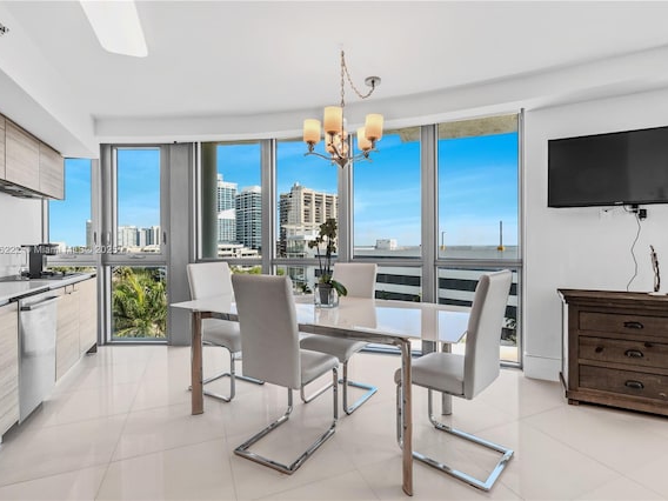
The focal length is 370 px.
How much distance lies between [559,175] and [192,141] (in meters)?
3.60

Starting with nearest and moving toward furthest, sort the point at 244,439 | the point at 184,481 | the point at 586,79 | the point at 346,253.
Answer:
the point at 184,481 < the point at 244,439 < the point at 586,79 < the point at 346,253

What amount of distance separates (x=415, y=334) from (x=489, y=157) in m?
2.55

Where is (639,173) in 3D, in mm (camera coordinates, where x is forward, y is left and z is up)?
(2662, -2216, 559)

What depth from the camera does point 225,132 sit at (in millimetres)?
3927

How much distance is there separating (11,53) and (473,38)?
2.79m

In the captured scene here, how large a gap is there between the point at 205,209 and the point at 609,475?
415 centimetres

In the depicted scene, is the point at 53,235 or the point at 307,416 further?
the point at 53,235

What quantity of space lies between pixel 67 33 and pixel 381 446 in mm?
3152

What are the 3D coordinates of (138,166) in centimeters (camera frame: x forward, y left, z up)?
(435, 224, 96)

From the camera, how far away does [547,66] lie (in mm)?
2766

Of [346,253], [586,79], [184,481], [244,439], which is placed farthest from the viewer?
[346,253]

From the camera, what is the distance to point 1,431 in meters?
2.07

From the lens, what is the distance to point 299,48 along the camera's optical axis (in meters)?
2.53

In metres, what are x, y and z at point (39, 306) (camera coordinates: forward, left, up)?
(2.51, 1.93, -0.37)

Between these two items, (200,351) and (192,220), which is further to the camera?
(192,220)

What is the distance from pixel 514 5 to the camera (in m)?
2.08

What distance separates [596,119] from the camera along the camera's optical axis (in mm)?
2931

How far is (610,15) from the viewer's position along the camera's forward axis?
85.3 inches

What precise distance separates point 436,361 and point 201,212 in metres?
3.27

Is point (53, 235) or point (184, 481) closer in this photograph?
point (184, 481)

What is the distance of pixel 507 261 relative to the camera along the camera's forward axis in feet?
11.3

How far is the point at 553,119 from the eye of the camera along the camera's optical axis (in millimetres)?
3090
